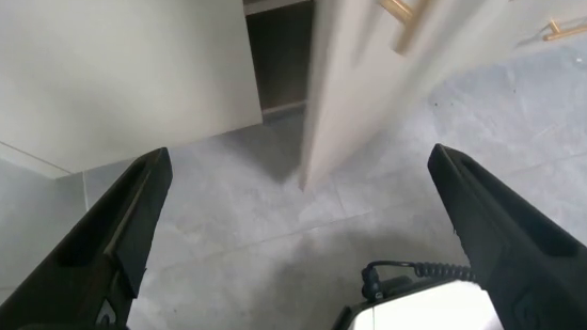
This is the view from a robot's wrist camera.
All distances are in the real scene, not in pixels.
Query: What is the direct line distance between the spot at pixel (220, 52) and the spot at pixel (194, 57)?
Result: 3.5 cm
Query: how far behind the spot at pixel (167, 320), depth-wise, is the spot at pixel (199, 151)?
Result: Estimated 11.4 cm.
Query: Estimate the distance that separates the spot at pixel (358, 176) and the spot at pixel (167, 320).
Result: approx 50.4 cm
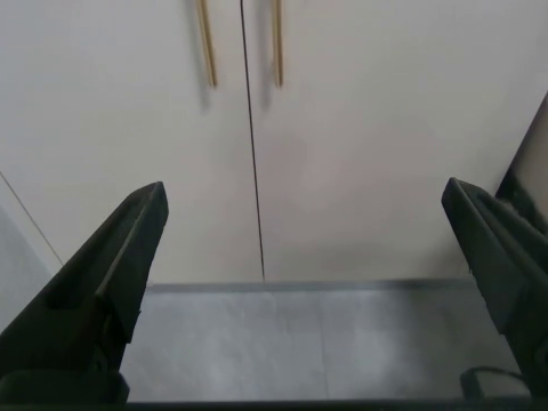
Query: What is the direct line distance between the spot at pixel (248, 329) and the spot at pixel (376, 195)?
Result: 40.8 cm
Query: how far behind the spot at pixel (169, 37), depth-wise, is the spot at pixel (340, 283)?
Result: Estimated 41.9 cm.
Query: Estimate the distance that separates the spot at pixel (328, 93) and the spot at pixel (169, 37).
Result: approx 20.8 cm
